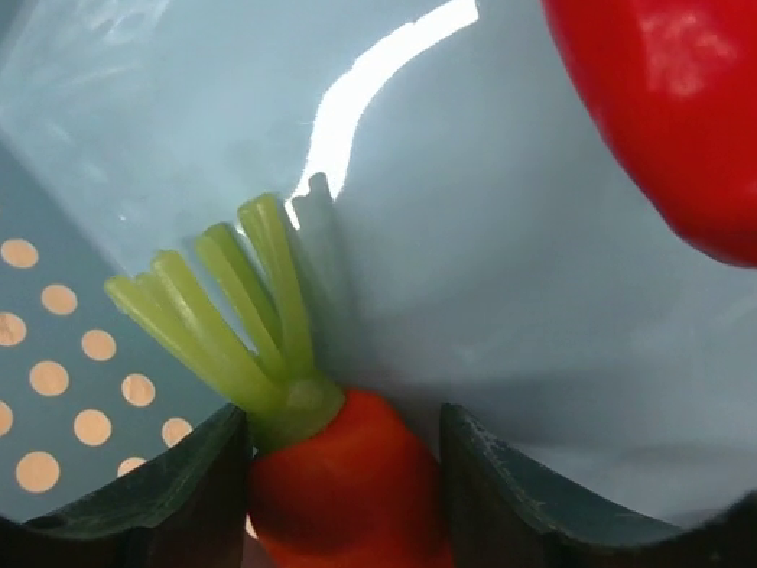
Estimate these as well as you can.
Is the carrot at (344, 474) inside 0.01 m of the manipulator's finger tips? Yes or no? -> No
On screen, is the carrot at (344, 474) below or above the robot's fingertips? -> Below
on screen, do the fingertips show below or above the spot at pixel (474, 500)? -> Above
